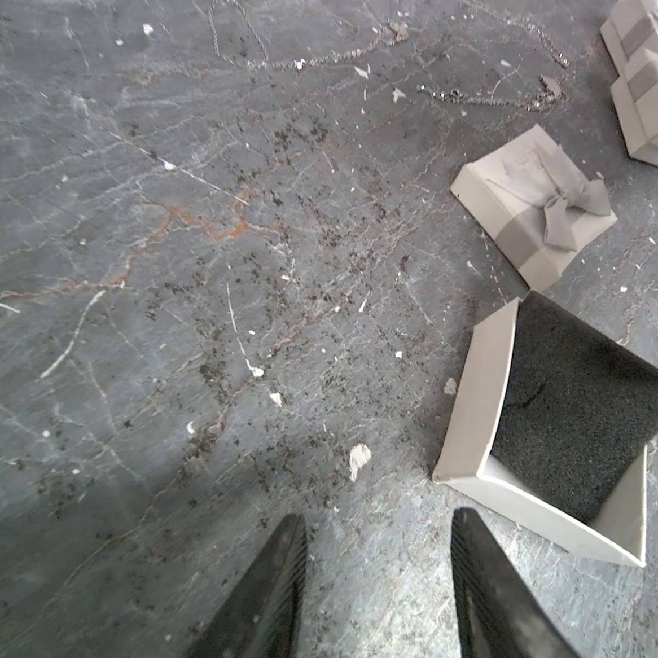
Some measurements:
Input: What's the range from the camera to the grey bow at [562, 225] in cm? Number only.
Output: 19.5
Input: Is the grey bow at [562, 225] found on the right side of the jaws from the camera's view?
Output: Yep.
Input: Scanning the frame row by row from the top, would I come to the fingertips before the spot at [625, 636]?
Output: Yep.
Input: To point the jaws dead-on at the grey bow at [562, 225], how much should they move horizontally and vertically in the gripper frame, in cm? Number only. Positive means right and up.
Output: [9.4, 4.2]
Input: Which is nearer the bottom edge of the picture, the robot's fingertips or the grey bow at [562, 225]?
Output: The robot's fingertips.
